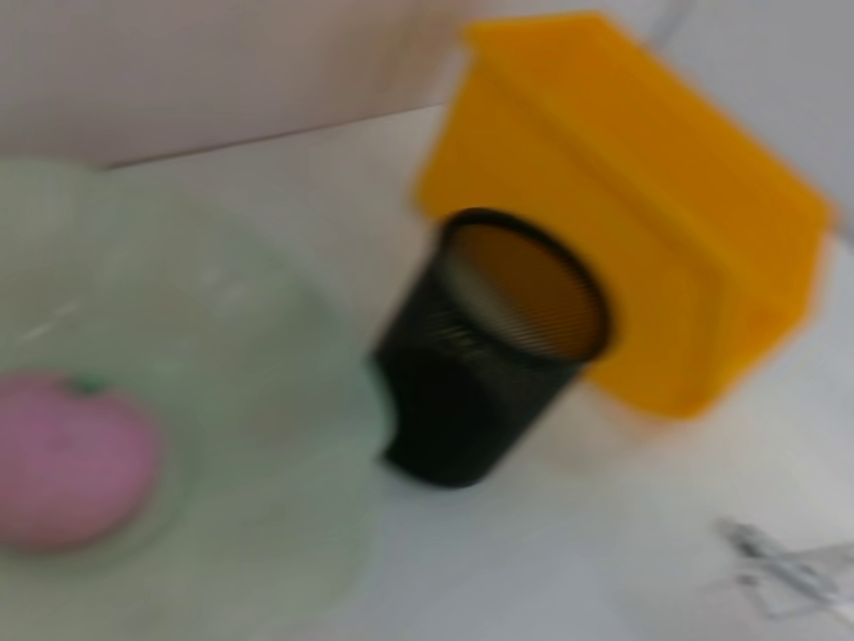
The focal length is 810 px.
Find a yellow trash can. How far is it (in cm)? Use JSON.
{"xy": [574, 134], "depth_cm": 40.1}
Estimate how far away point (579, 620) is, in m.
0.357
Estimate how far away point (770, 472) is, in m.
0.477
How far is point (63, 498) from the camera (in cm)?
26.5
